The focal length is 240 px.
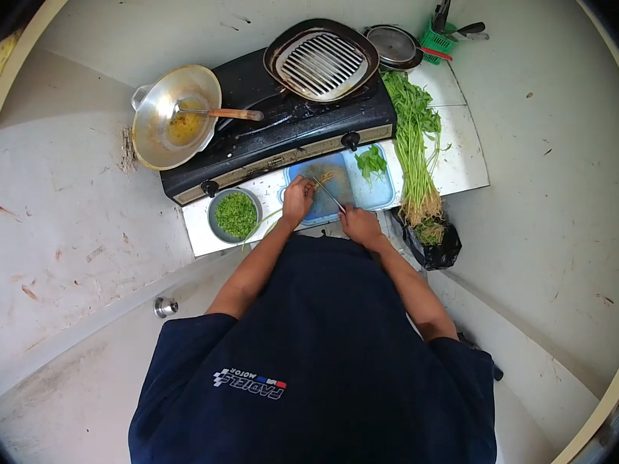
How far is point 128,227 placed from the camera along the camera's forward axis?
48.5 centimetres

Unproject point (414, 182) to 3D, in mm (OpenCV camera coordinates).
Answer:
(314, -150, 657)

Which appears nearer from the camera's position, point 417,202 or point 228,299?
point 228,299

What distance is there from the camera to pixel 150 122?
1.761 ft

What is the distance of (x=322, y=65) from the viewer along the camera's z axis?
52.6 cm

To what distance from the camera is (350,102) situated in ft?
1.84

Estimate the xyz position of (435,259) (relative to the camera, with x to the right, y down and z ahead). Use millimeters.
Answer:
(639, 136, 1080)

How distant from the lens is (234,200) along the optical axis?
2.267ft

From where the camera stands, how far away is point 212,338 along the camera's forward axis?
0.889ft

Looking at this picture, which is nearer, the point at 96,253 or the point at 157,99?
the point at 96,253

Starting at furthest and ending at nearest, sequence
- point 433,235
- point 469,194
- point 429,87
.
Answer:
point 433,235
point 469,194
point 429,87

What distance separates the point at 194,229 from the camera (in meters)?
0.77

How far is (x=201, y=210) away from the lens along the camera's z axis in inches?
29.71

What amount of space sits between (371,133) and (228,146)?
399 millimetres

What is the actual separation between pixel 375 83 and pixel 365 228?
41.0cm

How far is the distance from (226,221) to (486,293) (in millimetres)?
1036

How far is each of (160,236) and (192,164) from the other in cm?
23.4

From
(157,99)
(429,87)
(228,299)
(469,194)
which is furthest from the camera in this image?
(469,194)

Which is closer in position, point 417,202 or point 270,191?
point 417,202

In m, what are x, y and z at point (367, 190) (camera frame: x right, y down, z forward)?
(0.175, -0.126, 0.699)

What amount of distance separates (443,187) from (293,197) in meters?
0.49

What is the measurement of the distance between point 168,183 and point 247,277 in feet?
1.46

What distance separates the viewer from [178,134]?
0.57 m
